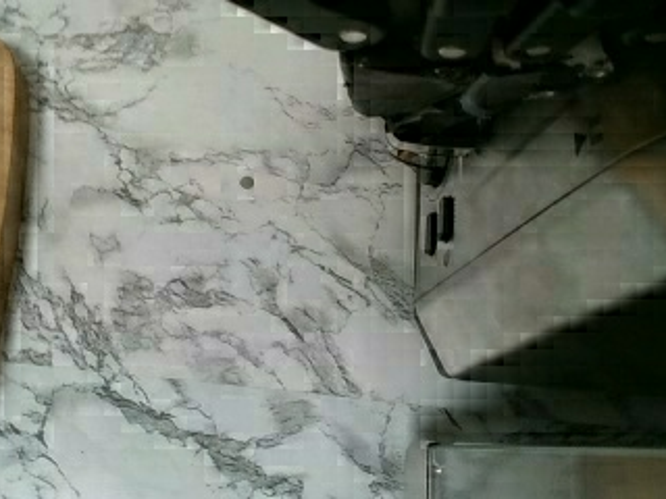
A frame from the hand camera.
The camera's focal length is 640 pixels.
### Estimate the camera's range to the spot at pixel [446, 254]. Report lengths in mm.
215mm

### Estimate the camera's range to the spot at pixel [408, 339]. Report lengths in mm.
268mm

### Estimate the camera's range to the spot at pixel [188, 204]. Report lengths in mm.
270mm

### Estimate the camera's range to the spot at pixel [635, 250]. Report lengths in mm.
132mm

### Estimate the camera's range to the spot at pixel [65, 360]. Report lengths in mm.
244mm

